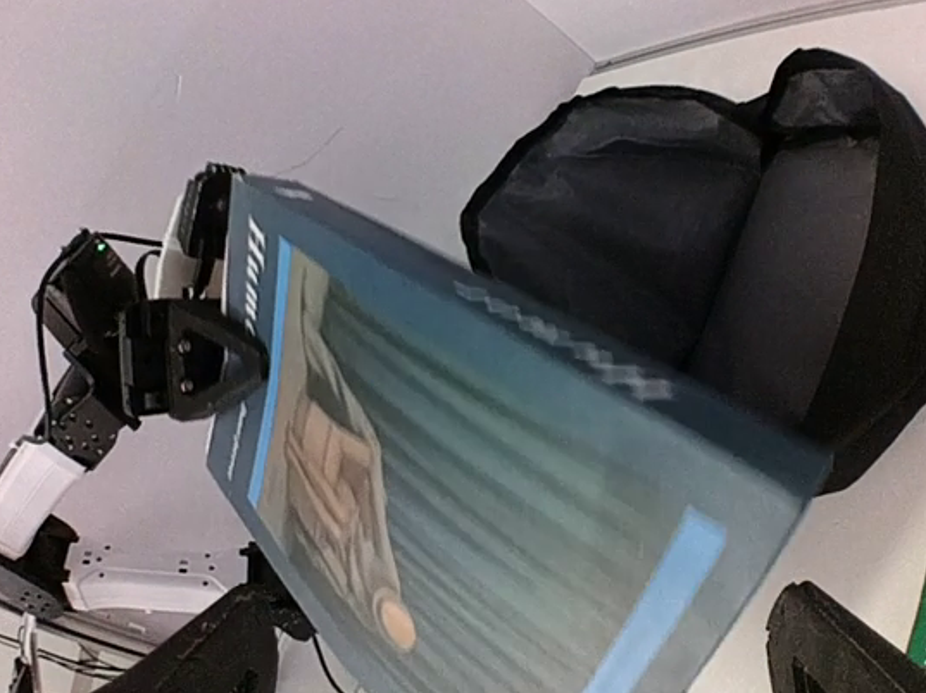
Does the direction the gripper faces take it within 19 millimeters of the book near [523, 523]? no
Depth to the bag near [778, 245], please. (Unit: millimeters) 397 millimeters
remaining TCP advance to the book near [523, 523] in millimeters? 53 millimeters
Side offset from my fingertips to the bag near [778, 245] in millimeters? right 178 millimeters
